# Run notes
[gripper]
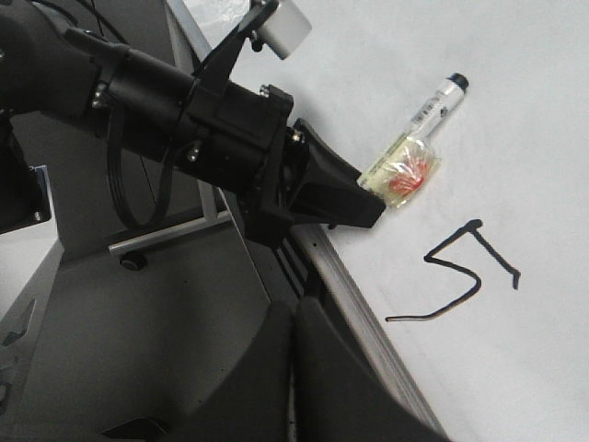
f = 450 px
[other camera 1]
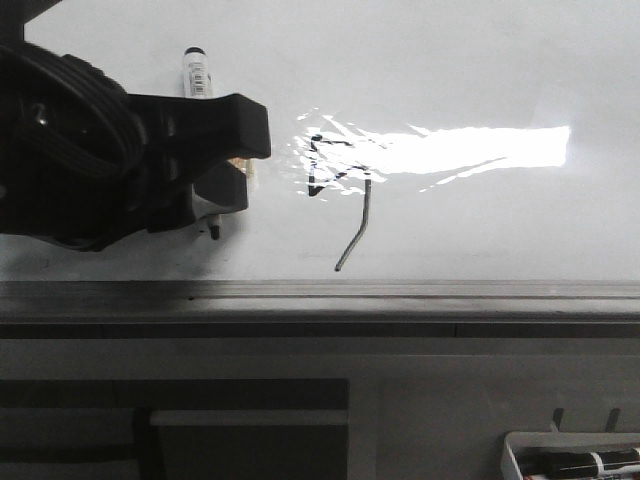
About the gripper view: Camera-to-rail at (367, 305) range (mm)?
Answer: It's 308 millimetres away.
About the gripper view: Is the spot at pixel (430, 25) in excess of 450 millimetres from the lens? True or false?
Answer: false
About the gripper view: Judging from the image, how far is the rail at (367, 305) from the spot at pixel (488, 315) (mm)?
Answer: I get 79 millimetres.
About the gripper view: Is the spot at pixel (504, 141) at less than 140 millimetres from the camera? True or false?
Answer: false
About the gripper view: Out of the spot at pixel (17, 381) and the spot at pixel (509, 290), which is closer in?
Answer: Pretty sure it's the spot at pixel (509, 290).
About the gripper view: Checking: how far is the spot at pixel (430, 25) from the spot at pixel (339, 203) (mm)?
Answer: Looks like 149 millimetres.
